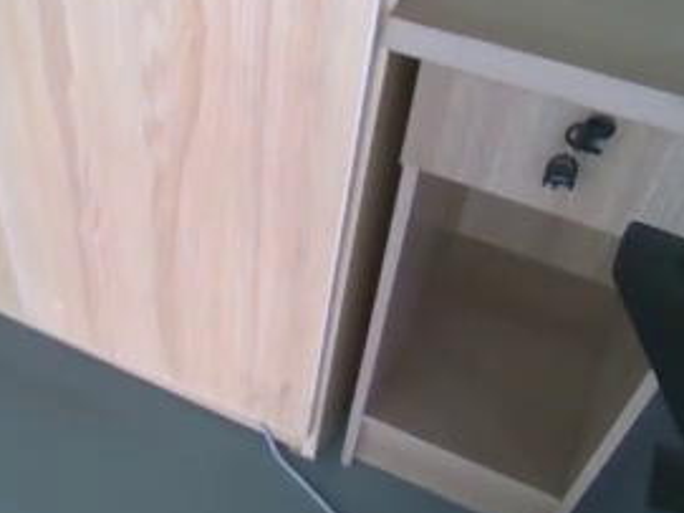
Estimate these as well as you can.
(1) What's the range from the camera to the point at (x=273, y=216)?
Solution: That's 0.761 meters.
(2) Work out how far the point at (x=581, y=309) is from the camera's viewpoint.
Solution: 1.101 meters, roughly.
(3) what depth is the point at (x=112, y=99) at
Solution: Approximately 0.731 meters.
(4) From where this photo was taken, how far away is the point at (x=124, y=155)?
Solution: 0.771 meters or so.
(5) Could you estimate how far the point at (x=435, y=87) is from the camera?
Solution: 0.637 meters or so.
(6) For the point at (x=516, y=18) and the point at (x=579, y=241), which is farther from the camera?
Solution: The point at (x=579, y=241).
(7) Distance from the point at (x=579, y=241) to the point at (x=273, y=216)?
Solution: That's roughly 0.489 meters.
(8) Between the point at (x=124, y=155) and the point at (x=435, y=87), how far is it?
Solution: approx 0.306 meters
